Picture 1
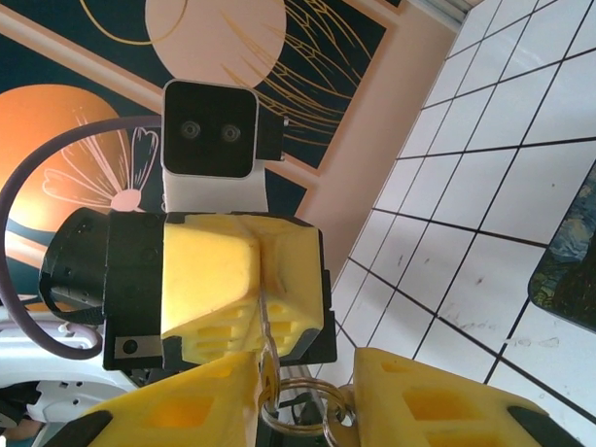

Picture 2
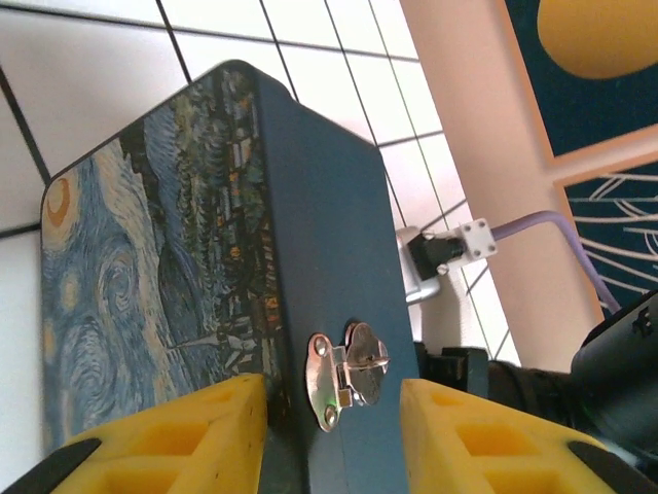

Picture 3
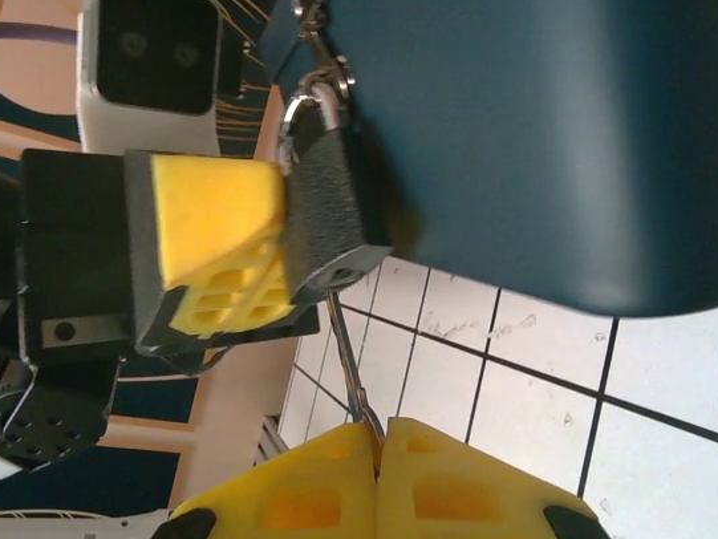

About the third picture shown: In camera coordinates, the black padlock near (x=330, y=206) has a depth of 10.7 cm.
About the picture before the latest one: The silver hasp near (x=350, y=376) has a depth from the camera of 10.8 cm.
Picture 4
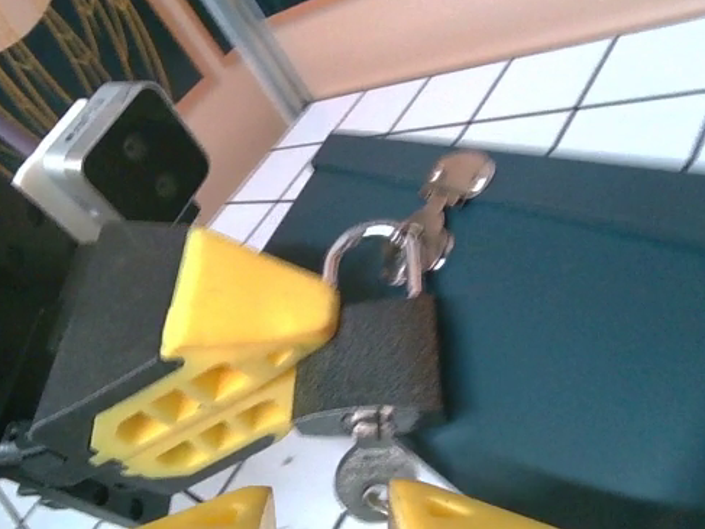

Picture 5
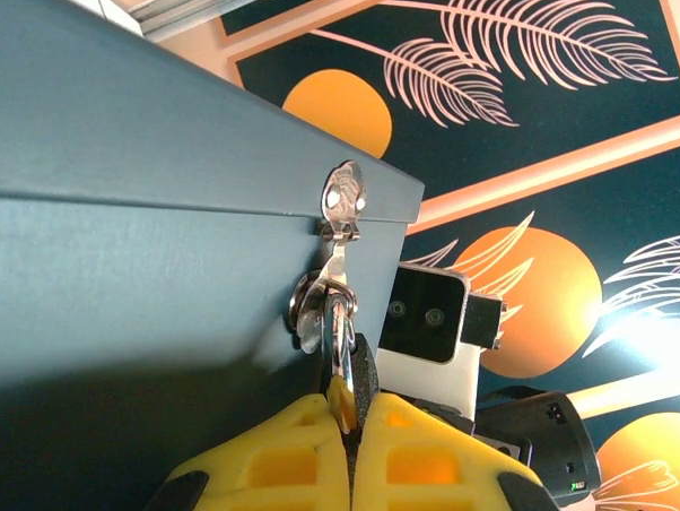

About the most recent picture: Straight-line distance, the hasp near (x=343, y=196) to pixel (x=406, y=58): 65.2 cm.
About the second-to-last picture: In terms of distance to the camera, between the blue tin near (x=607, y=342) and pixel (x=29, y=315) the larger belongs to pixel (x=29, y=315).
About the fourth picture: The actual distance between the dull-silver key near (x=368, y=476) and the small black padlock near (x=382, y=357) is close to 2.4 cm.
